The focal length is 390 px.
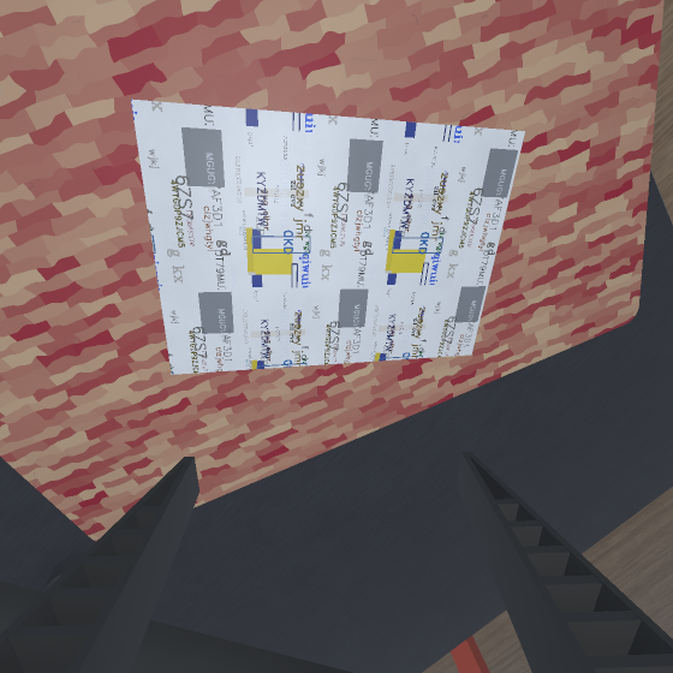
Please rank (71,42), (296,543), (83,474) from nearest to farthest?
(71,42) < (83,474) < (296,543)

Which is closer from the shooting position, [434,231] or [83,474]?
[434,231]

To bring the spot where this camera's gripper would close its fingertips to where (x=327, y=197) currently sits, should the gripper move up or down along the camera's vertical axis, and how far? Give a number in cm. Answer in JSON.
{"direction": "up", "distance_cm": 14.7}

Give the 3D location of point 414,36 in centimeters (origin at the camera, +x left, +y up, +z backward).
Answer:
(-5.4, 21.0, -27.6)

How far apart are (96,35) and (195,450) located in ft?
1.089

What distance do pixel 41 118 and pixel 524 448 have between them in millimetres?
577

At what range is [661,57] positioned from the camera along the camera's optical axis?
3.076ft

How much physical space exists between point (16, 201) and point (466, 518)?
59.7 cm

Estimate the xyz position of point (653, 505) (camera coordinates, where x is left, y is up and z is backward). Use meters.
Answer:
(-1.509, -0.805, -1.877)

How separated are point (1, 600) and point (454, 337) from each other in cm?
55.5

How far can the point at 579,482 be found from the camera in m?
0.571

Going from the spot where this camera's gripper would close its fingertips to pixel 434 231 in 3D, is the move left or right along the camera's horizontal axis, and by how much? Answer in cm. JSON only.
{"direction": "right", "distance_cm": 8.8}

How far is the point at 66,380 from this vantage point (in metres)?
0.330

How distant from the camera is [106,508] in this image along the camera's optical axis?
1.306 ft

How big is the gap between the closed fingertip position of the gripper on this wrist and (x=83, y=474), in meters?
0.368

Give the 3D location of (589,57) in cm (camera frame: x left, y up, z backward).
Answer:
(-19.9, 21.9, -30.9)

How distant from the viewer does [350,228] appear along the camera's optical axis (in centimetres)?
32.7

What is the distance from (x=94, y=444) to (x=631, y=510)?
777mm

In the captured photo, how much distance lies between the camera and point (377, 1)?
0.862 ft

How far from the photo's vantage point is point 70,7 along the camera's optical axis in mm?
231

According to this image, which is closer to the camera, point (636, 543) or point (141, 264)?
point (141, 264)

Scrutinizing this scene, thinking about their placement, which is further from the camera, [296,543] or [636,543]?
[636,543]

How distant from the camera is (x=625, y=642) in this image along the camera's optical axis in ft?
0.214

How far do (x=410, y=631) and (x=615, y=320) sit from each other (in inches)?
22.91

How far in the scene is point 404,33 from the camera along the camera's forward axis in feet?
0.899

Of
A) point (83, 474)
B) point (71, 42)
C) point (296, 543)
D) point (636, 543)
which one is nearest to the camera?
point (71, 42)

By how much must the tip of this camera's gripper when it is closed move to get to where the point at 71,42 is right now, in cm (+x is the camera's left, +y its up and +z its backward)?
(15.8, 21.5, -12.9)
